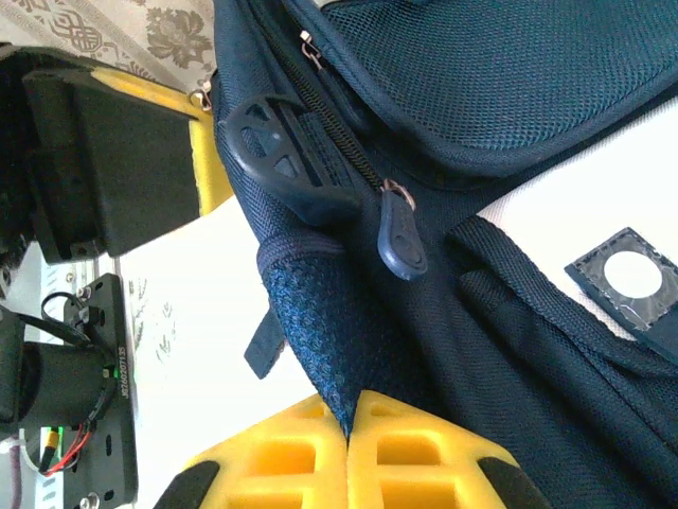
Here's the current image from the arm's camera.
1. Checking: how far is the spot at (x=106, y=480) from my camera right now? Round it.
Estimated at 0.31 meters.
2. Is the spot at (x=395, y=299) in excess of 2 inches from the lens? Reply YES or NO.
YES
